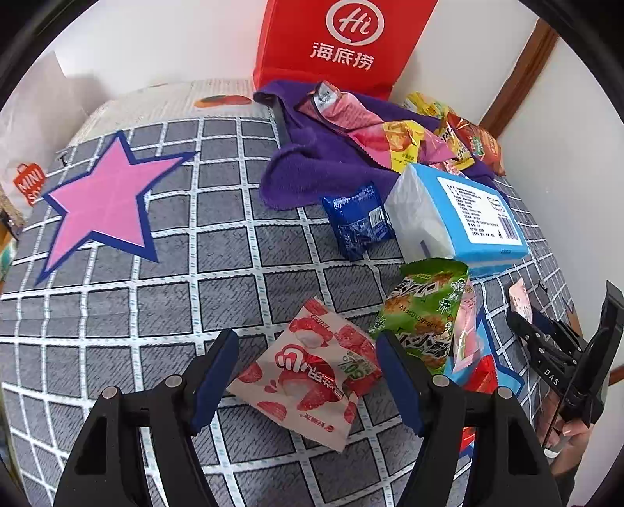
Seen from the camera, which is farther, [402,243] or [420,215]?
[402,243]

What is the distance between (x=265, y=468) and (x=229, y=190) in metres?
0.195

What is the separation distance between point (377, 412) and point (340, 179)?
0.550 ft

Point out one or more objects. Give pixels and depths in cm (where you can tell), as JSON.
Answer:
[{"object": "green packet", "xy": [425, 312], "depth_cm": 12.3}, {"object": "white strawberry-print snack packet", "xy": [308, 374], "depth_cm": 12.1}, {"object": "purple towel", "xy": [312, 164], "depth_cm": 16.4}, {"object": "dark blue packet", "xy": [357, 222], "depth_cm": 16.4}, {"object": "red paper bag", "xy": [343, 39]}, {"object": "white shopping bag", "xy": [29, 183]}]

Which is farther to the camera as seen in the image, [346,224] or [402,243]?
[402,243]

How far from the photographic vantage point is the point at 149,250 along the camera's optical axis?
140 millimetres

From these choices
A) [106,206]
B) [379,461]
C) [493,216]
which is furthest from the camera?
[493,216]

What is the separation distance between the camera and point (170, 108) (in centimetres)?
23.1

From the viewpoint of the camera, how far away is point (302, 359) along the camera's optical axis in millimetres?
126

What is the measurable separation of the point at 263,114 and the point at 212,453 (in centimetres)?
33.8

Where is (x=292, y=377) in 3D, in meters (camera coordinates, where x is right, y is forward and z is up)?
(-0.008, 0.119, -0.057)

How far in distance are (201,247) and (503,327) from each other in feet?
0.969

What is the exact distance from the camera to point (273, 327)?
0.139m

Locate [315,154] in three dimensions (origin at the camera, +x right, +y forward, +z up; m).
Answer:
(0.006, 0.166, 0.088)

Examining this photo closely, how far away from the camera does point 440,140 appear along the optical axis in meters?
0.199

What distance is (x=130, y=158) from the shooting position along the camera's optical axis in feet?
0.562

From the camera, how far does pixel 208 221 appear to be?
6.41 inches

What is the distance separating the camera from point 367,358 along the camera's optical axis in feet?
0.431
